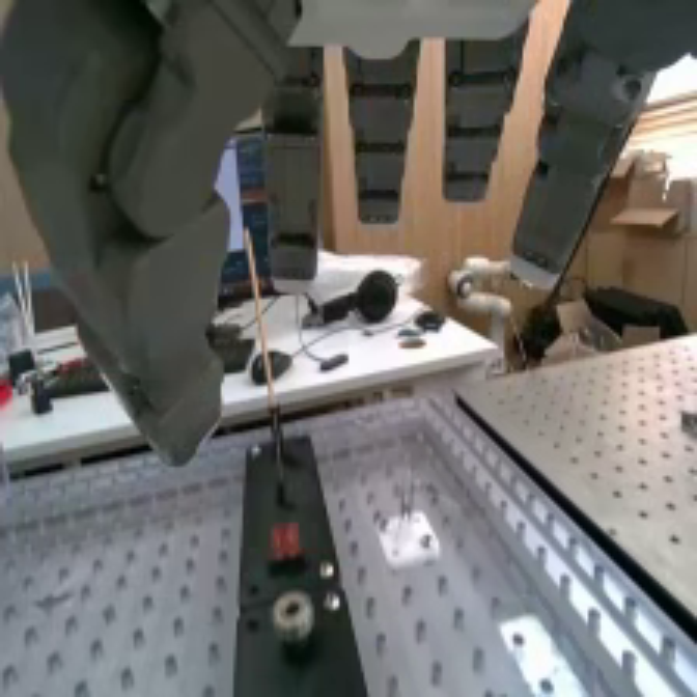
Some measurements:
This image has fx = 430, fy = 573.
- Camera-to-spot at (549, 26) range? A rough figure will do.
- About 284 cm.
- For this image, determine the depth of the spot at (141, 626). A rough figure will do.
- About 28 cm.
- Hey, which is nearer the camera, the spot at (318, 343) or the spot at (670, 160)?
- The spot at (318, 343).
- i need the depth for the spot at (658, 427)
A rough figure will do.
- About 42 cm.
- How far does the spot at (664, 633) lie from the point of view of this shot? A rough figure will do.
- About 24 cm.
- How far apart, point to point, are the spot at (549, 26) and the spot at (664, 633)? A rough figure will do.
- About 333 cm.
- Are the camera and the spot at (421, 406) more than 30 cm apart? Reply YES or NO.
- YES.
